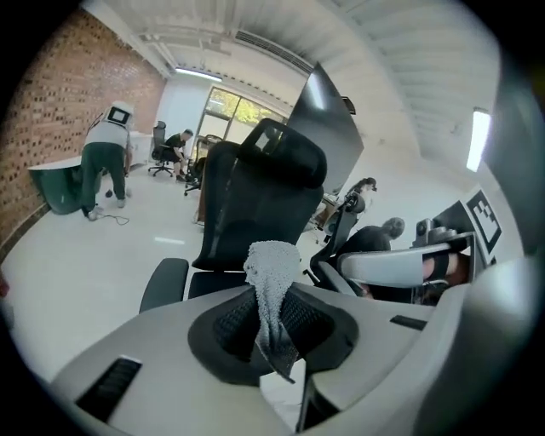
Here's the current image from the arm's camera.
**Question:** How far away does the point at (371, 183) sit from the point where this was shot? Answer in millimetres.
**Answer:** 2272

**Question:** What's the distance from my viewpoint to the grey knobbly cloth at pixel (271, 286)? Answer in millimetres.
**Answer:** 93

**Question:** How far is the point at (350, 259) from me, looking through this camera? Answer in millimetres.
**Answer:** 105

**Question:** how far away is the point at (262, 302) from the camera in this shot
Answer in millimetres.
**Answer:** 91

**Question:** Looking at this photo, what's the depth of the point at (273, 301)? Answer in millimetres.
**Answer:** 91

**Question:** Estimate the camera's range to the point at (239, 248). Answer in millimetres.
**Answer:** 506

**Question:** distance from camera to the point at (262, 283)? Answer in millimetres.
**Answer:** 94

